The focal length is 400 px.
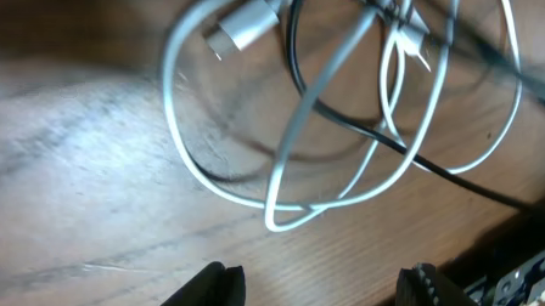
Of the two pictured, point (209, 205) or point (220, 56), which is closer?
point (220, 56)

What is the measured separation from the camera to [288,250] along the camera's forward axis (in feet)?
0.65

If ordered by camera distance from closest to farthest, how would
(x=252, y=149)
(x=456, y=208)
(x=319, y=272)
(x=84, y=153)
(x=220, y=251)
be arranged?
(x=84, y=153)
(x=252, y=149)
(x=220, y=251)
(x=319, y=272)
(x=456, y=208)

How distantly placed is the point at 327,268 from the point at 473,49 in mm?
139

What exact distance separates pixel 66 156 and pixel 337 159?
0.350 ft

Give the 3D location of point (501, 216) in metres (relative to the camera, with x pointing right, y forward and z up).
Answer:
(0.171, 0.277, -0.048)

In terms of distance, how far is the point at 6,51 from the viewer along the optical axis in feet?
0.37

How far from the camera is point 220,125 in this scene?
14.9cm

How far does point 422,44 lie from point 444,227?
0.14 metres

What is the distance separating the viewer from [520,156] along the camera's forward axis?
24.8cm

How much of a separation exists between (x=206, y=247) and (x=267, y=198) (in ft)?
0.11

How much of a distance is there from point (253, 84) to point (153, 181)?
1.99 inches

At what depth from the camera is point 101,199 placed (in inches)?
5.72

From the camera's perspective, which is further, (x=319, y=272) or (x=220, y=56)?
(x=319, y=272)

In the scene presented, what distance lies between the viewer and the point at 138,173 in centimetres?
14.6

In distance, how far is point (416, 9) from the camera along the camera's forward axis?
0.16 metres

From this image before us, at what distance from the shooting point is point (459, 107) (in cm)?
19.9

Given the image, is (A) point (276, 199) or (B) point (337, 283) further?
(B) point (337, 283)

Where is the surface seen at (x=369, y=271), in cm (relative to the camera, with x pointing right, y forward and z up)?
(5.9, 23.7, -7.3)

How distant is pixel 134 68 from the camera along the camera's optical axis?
12.8cm

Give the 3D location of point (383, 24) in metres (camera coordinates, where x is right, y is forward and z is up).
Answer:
(0.045, 0.156, 0.052)

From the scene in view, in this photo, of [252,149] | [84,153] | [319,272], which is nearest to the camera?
[84,153]

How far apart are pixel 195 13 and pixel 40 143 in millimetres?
61
